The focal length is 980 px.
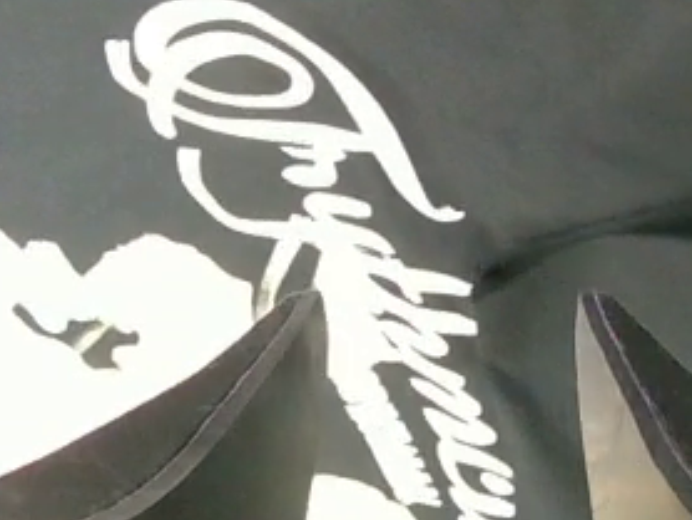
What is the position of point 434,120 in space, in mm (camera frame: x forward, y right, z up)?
(220, 20, 32)

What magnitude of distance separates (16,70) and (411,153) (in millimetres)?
116

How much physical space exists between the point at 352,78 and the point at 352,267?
0.050 m

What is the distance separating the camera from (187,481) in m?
0.087

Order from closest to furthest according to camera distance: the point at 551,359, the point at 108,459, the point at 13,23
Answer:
the point at 108,459 < the point at 551,359 < the point at 13,23

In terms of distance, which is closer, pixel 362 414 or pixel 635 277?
pixel 635 277

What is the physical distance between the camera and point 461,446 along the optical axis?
258 millimetres

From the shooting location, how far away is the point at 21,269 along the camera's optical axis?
0.307 metres

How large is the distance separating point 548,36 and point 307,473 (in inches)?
4.24

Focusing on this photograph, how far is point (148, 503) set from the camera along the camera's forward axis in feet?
0.259

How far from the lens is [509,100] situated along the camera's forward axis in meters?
0.209

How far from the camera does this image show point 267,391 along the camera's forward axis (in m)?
0.114

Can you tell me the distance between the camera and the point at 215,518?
3.74 inches

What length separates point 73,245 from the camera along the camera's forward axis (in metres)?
0.292

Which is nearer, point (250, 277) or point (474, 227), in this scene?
point (474, 227)

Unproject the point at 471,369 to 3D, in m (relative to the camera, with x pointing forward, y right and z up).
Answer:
(0.246, 0.032, -0.027)

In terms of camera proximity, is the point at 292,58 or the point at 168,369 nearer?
the point at 292,58

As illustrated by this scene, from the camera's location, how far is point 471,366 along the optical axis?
24.5cm

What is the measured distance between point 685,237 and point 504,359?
0.058 m

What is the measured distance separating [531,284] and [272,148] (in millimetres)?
72

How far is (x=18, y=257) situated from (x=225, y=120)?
0.309 feet

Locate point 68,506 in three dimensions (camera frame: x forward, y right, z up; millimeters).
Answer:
(78, -20, -18)

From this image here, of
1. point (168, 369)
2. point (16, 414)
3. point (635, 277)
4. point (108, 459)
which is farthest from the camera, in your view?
point (16, 414)
